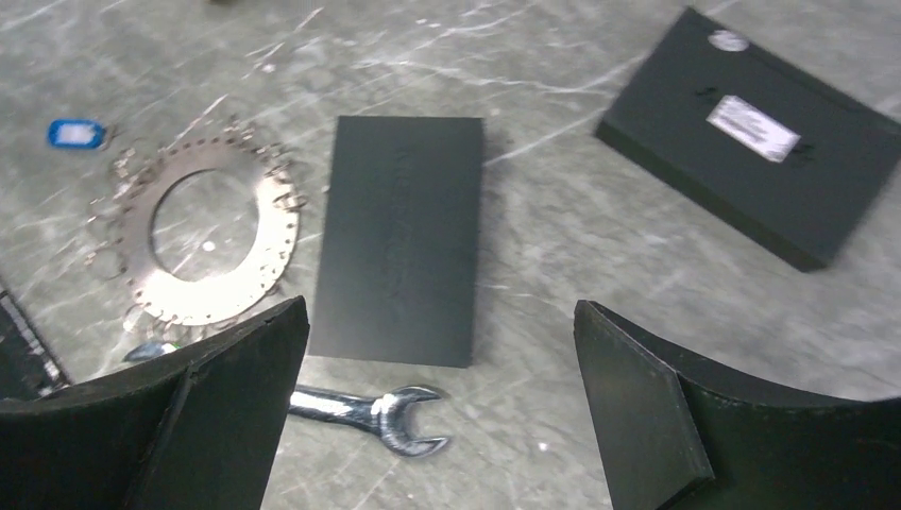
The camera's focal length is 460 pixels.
forward distance from the jaw tips along the tool axis to the blue tag: 218mm.
the blue tag left-right relation to gripper: Left.
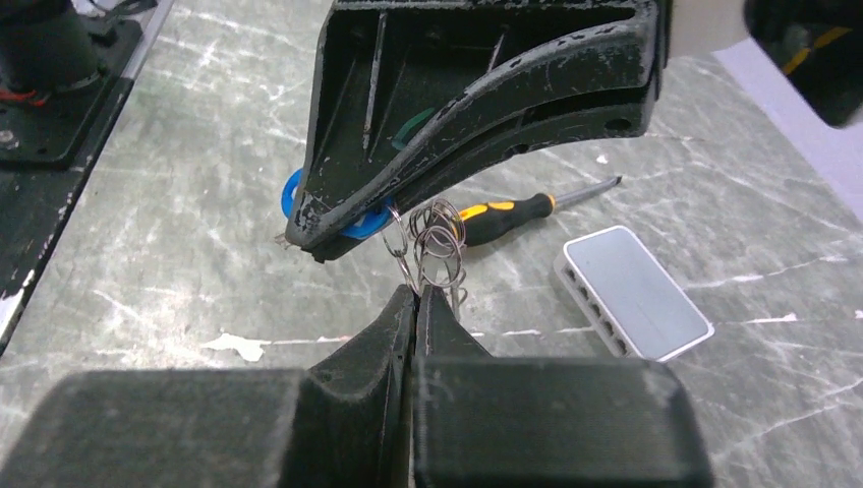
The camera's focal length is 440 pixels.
forward distance from the jaw tips along the tool axis to the yellow-and-black screwdriver: 142mm.
the yellow-and-black screwdriver left-right relation to gripper: Right.
